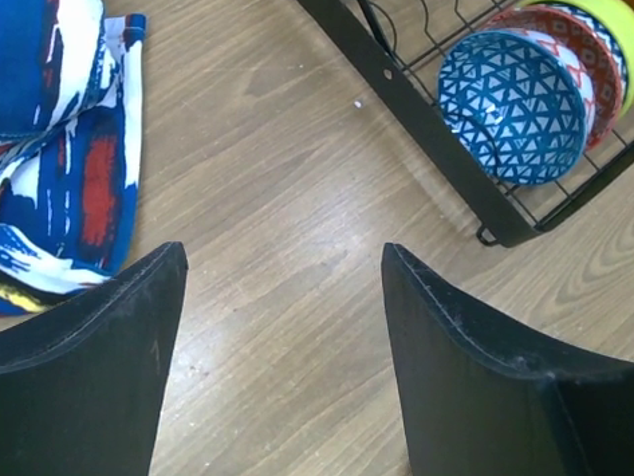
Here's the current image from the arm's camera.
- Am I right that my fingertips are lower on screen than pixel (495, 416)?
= no
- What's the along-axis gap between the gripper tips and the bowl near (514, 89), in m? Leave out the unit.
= 0.210
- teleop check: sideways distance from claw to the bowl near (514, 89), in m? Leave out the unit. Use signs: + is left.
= -0.154
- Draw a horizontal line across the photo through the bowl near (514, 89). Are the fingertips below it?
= yes
